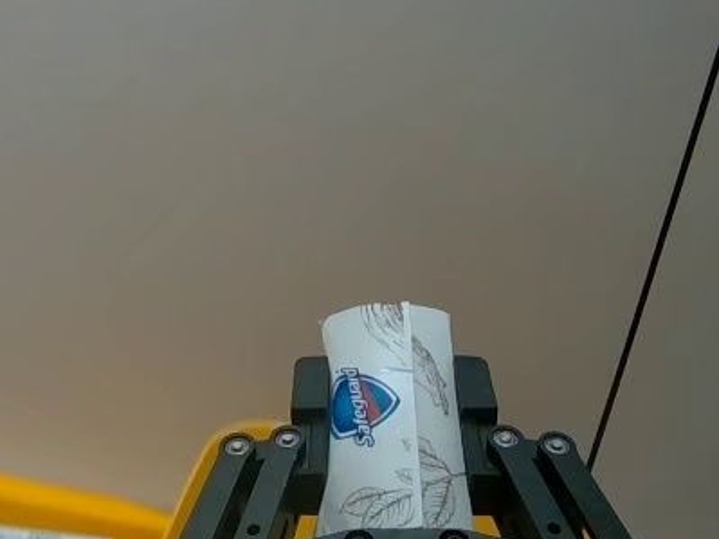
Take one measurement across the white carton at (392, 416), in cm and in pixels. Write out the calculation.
True span: about 2.7 cm
Endpoints: (331, 419), (456, 413)
Span in the image = sqrt((456 - 331)^2 + (419 - 413)^2) = 125 px
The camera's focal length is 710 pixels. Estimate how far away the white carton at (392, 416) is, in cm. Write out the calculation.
Distance from the camera = focal length * true span / span in the image = 710 * 2.7 / 125 = 15.3 cm
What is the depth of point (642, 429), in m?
0.433
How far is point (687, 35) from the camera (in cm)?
35.3
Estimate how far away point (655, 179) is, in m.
0.380
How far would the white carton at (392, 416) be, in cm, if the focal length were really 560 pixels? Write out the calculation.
Distance from the camera = focal length * true span / span in the image = 560 * 2.7 / 125 = 12.1 cm
